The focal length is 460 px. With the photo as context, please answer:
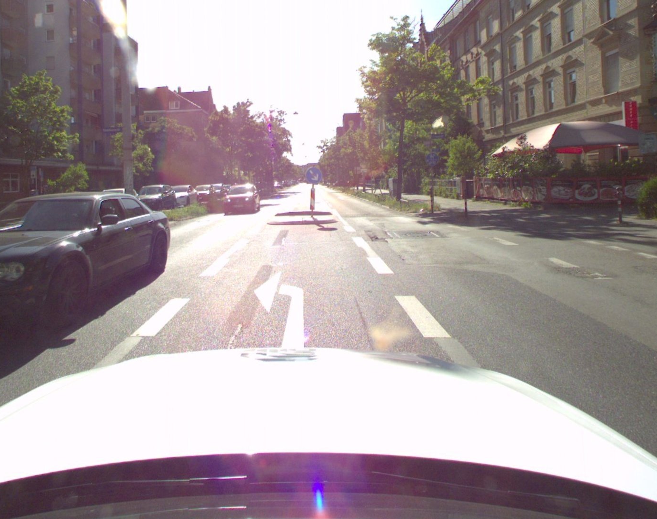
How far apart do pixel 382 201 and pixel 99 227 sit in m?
24.0

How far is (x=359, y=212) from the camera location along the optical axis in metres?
21.9

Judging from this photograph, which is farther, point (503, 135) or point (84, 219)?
point (503, 135)

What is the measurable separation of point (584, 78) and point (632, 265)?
2222 cm

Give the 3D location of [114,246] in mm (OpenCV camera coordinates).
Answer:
(-2952, -159, 6102)

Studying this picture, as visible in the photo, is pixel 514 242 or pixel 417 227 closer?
pixel 514 242

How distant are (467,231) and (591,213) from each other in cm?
706

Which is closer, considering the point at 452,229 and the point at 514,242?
the point at 514,242

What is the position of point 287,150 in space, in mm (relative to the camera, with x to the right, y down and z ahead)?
(-5877, -14915, 62501)

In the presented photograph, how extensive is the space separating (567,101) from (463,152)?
7.16 metres

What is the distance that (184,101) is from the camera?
2734 inches

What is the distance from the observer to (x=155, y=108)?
68490 millimetres

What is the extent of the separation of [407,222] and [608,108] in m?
15.3

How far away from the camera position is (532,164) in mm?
20180

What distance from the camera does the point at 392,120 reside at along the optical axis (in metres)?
26.3

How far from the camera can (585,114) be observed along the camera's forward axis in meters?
26.3

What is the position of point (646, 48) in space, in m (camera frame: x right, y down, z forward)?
(14.10, -9.40, 21.26)

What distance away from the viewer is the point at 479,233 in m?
12.2

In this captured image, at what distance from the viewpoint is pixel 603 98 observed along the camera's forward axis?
24377mm

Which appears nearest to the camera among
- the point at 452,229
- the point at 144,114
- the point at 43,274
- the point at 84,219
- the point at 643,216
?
the point at 43,274

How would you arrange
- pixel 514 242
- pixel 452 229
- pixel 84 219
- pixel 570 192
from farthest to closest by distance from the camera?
1. pixel 570 192
2. pixel 452 229
3. pixel 514 242
4. pixel 84 219

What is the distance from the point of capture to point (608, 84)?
78.9 ft

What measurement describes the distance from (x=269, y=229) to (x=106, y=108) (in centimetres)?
4814
